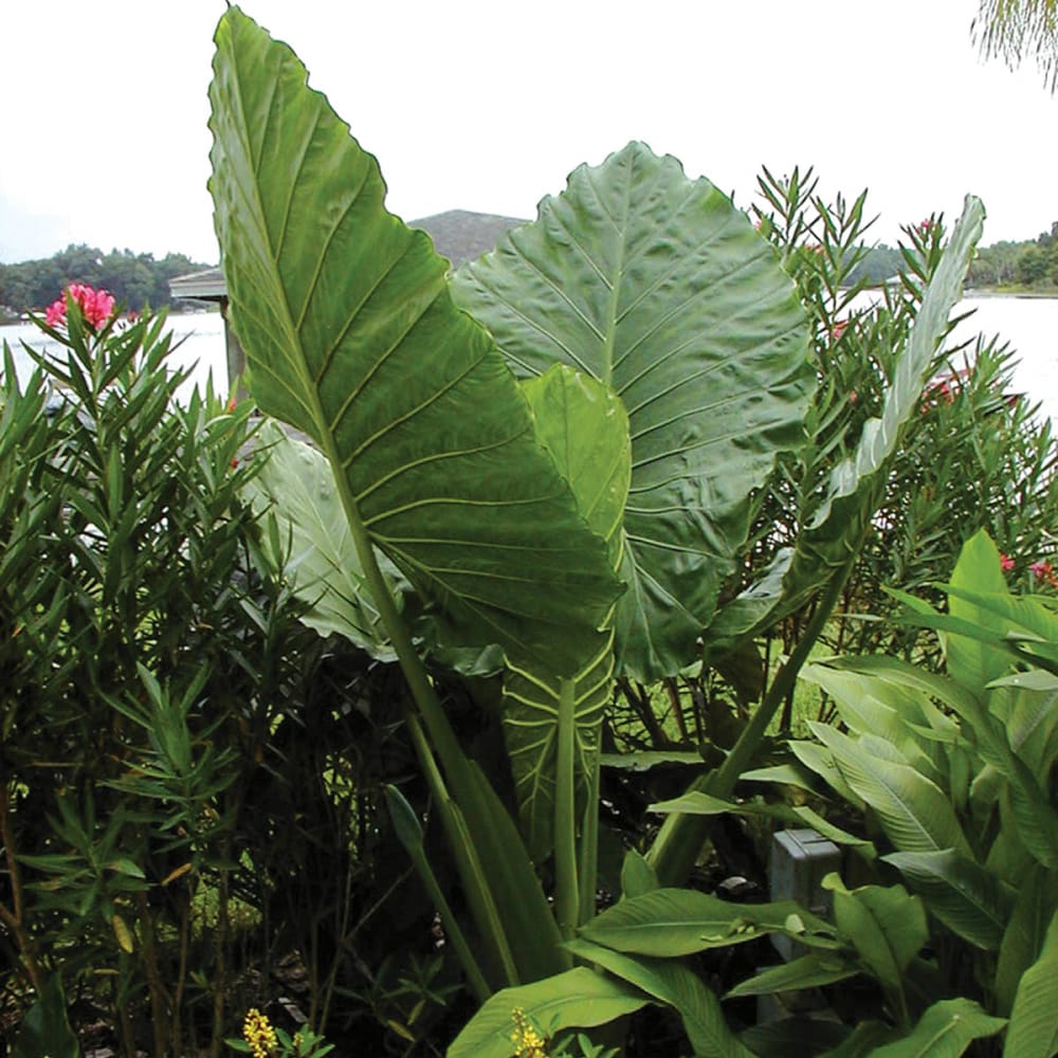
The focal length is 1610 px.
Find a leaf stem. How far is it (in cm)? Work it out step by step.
Position in the image: (726, 777)
Opposite edges: (659, 878), (856, 548)
Span in the image = sqrt((856 - 659)**2 + (878 - 548)**2) = 384 px
True span ~ 79.2 cm
Depth = focal length * true span / span in the image = 1610 * 79.2 / 384 = 332.1 cm
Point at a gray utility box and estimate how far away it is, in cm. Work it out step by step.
Position in the image: (809, 893)
Opposite edges: (788, 1016), (805, 830)
Span in the image = sqrt((805 - 788)**2 + (1016 - 830)**2) = 187 px
True span ~ 37.9 cm
Depth = focal length * true span / span in the image = 1610 * 37.9 / 187 = 326.3 cm
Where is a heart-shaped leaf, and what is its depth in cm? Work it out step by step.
Position in the image: (669, 367)
Opposite edges: (614, 156), (694, 655)
Span in the image = sqrt((694 - 614)**2 + (655 - 156)**2) = 505 px
True span ~ 111.4 cm
Depth = focal length * true span / span in the image = 1610 * 111.4 / 505 = 355.2 cm
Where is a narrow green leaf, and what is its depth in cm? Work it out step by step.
Position in the image: (867, 456)
Opposite edges: (730, 643), (984, 212)
Span in the image = sqrt((984 - 730)**2 + (643 - 212)**2) = 500 px
True span ~ 99.4 cm
Depth = focal length * true span / span in the image = 1610 * 99.4 / 500 = 320.1 cm
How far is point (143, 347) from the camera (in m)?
2.989
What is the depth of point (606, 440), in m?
2.980
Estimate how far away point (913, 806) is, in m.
3.007
